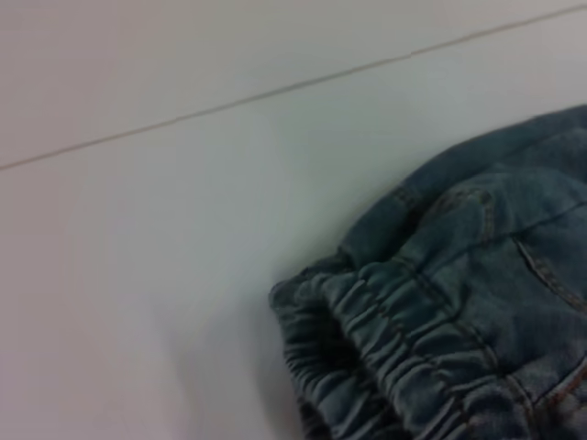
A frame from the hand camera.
Need the farther of the surface at (281, 168) and the surface at (42, 324) from the camera.
surface at (281, 168)

Check whether the distance from the camera to the surface at (192, 222) exceeds 17 inches.
No.

what's the real distance the surface at (192, 222) to the surface at (272, 329)
Answer in inches. Just the number.
2.8

Who's closer to the camera, the surface at (175, 191) or the surface at (583, 408)?
surface at (583, 408)

